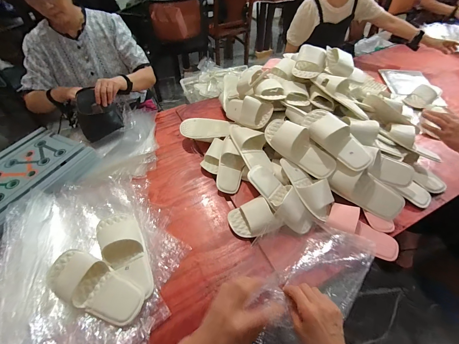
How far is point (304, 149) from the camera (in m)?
0.689
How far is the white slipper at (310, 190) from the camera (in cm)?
68.9
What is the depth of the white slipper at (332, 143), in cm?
69.1
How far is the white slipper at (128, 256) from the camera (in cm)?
59.2
